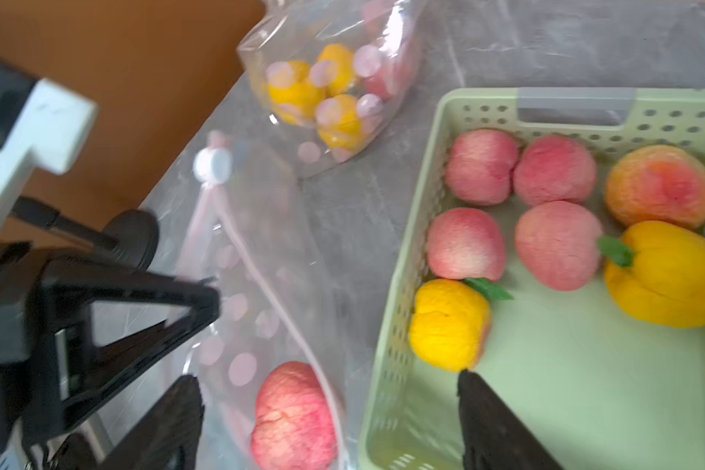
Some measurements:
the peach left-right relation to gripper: left
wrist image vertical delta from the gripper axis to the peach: 12 centimetres down
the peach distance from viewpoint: 21 centimetres
